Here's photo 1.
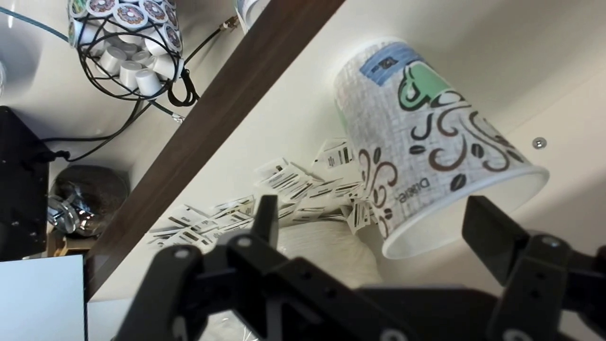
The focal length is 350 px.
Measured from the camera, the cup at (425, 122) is 16.1 cm away.
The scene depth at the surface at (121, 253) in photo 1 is 34.4 cm.
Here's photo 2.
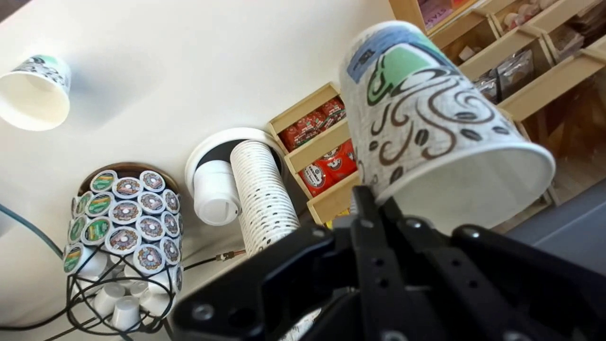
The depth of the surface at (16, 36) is 51.6 cm.
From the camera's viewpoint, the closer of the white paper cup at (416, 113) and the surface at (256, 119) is the white paper cup at (416, 113).
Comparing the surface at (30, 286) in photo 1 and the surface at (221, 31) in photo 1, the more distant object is the surface at (221, 31) in photo 1.
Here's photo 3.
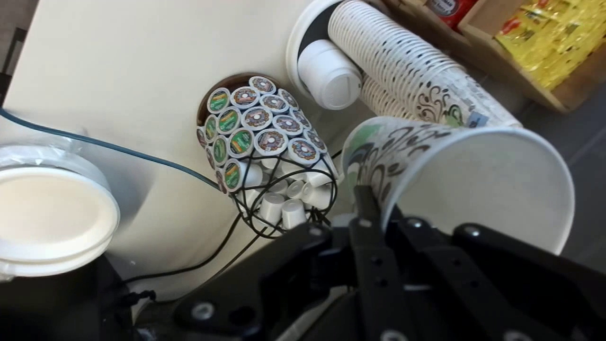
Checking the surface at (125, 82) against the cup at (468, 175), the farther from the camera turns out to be the surface at (125, 82).
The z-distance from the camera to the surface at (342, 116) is 76.1 cm.
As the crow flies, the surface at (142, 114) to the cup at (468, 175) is 59.2 cm.
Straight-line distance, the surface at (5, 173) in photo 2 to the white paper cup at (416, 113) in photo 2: 76.4 cm.
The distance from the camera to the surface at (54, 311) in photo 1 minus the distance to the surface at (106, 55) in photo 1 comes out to -29.1 cm.
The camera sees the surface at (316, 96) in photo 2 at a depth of 71.6 cm.
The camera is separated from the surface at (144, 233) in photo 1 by 31.5 cm.
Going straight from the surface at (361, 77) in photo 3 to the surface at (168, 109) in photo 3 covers 35.3 cm.
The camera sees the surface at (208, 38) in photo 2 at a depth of 59.8 cm.
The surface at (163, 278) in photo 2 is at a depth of 55.8 cm.
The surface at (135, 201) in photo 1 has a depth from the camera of 33.6 cm.
